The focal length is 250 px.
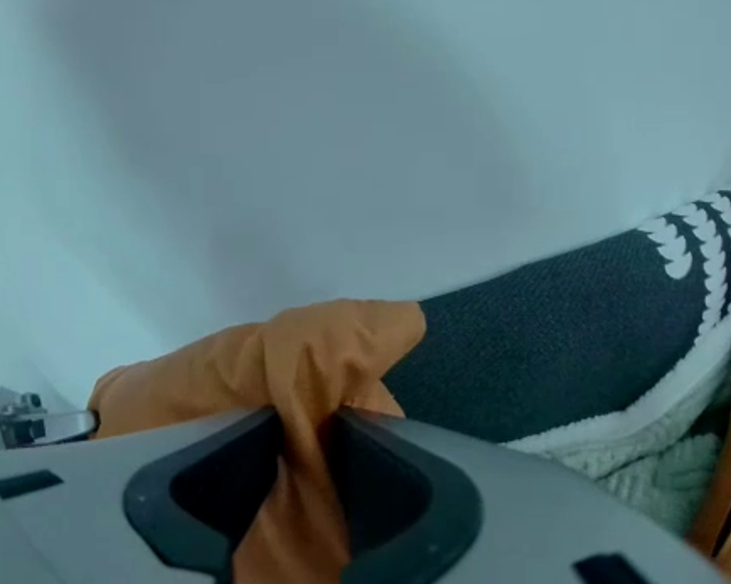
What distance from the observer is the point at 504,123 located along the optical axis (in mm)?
183

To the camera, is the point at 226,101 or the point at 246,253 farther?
the point at 246,253

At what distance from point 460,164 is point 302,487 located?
25.1cm

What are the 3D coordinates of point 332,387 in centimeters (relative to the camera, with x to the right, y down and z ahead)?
(-1.3, 4.0, 10.2)

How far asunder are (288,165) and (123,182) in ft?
0.682

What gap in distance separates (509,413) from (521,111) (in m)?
0.295

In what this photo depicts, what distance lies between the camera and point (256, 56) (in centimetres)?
14.6

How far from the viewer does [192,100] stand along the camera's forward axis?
159 mm

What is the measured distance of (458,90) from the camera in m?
0.169

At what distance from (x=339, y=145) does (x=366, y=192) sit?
0.157 feet

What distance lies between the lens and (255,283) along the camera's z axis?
0.286 metres

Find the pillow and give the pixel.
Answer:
(280, 345)

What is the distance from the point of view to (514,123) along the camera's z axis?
18.2 centimetres

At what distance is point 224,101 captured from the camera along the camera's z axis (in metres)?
0.165

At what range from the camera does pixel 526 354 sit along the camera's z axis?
0.257 metres

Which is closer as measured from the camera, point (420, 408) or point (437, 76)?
point (437, 76)

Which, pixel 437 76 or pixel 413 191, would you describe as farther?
pixel 413 191

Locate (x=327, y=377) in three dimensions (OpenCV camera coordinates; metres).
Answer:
(-0.015, 0.036, 0.101)
